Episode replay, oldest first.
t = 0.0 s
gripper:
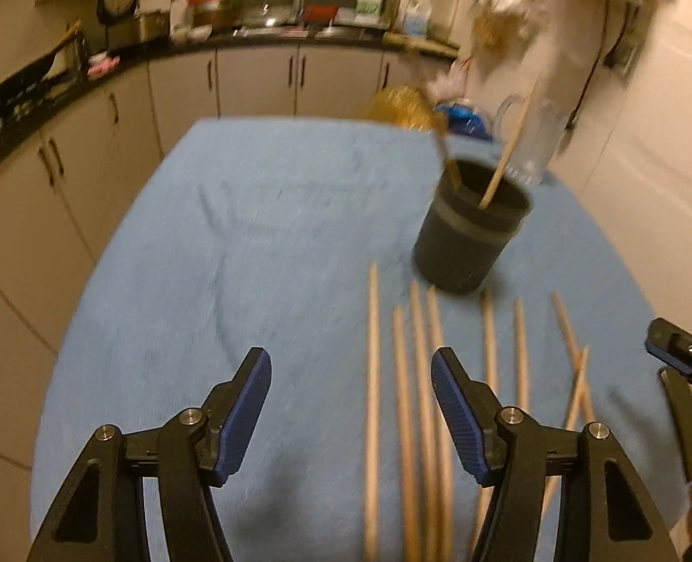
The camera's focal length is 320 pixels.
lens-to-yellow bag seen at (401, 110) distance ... 68.2 cm
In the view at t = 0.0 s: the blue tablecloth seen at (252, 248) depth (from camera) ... 28.6 cm
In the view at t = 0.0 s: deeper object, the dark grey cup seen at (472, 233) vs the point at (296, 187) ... the point at (296, 187)
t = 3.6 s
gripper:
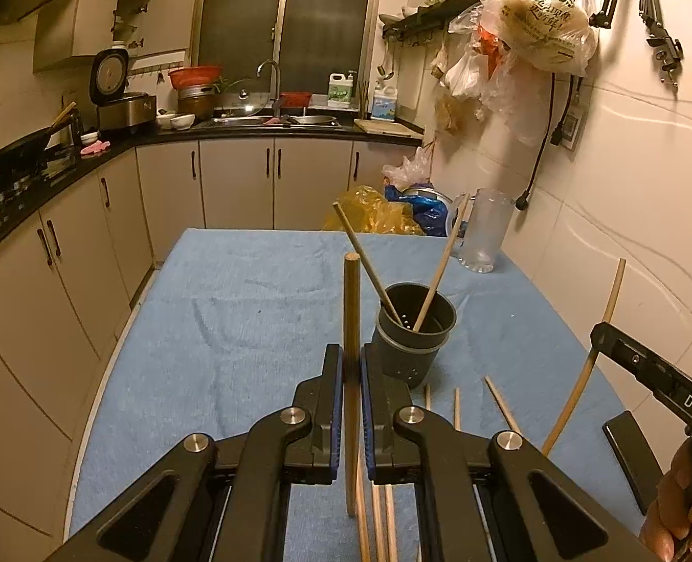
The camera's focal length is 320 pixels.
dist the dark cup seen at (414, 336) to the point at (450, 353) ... 14.2 cm
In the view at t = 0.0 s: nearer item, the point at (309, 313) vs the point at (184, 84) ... the point at (309, 313)
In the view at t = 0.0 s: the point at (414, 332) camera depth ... 24.7 cm
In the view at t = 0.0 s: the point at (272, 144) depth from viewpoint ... 42.7 cm
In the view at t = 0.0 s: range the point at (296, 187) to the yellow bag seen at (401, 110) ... 48.6 cm
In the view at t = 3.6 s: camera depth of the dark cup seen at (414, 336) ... 29.3 cm
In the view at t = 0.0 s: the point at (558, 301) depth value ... 28.7 cm
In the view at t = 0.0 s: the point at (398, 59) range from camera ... 112.0 cm
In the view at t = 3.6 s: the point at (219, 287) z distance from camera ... 45.9 cm
